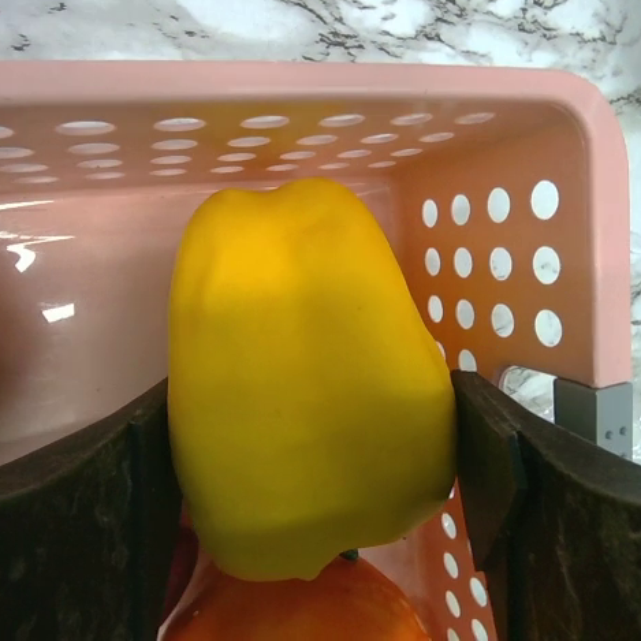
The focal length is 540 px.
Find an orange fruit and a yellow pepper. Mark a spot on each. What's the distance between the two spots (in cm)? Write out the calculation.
Orange fruit: at (293, 615), depth ~ 13.1 cm
Yellow pepper: at (306, 369), depth ~ 11.2 cm
Offset in the image plane ~ 6.2 cm
Depth offset = 13.1 - 11.2 = 1.9 cm
Straight-line distance = sqrt(offset in the image plane**2 + depth offset**2) = sqrt(6.2**2 + 1.9**2) = 6.5 cm
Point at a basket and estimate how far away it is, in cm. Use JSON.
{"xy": [320, 88], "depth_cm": 8.6}
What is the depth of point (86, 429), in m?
0.10
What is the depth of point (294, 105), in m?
0.09
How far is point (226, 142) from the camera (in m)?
0.11
